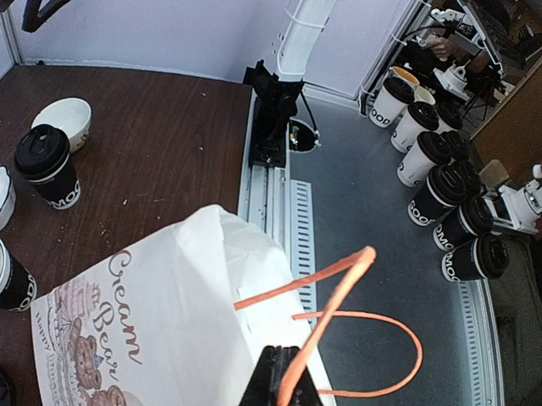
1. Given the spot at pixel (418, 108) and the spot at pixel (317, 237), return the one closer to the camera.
the spot at pixel (317, 237)
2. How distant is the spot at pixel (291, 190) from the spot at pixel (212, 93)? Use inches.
11.7 inches
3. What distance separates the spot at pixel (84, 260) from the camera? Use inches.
13.6 inches
